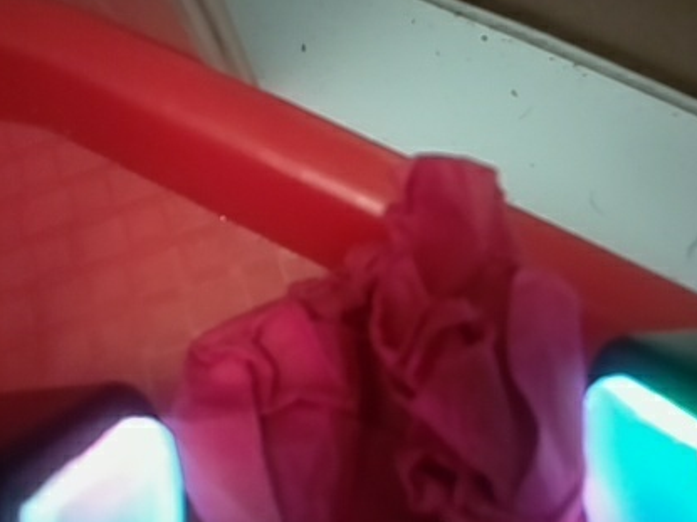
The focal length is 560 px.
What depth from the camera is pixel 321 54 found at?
0.106 metres

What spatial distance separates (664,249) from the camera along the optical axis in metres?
0.095

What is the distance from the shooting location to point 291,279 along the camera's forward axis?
92mm

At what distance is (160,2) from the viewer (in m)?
0.073

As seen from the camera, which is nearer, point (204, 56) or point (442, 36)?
point (204, 56)

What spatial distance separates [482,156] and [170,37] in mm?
57

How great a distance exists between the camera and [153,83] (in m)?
0.083

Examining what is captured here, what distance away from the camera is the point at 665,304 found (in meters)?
0.071

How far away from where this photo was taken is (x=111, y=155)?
0.096 m

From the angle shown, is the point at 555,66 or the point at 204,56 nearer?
the point at 204,56

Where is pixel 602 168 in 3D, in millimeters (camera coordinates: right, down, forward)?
(47, -17, 99)

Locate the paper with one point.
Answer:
[414, 432]

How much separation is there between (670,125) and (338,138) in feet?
0.222

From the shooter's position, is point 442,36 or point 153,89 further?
point 442,36

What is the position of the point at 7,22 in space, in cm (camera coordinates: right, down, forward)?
(-5.5, -3.8, 8.6)

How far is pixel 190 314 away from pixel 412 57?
0.063 metres

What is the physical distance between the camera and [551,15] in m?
0.099

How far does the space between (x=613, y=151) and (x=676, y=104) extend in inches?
0.67
